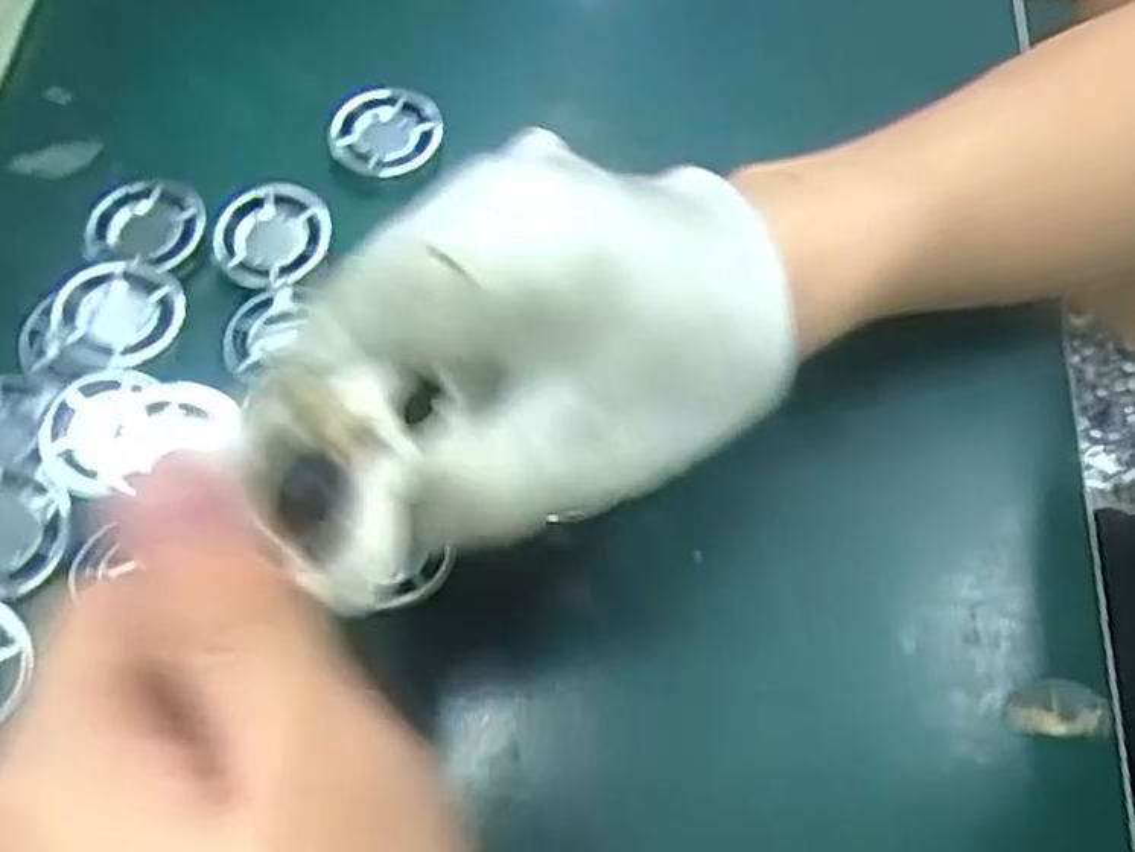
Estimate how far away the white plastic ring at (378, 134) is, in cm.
37.6
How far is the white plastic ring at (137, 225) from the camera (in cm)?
35.3
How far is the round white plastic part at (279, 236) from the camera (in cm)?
35.0
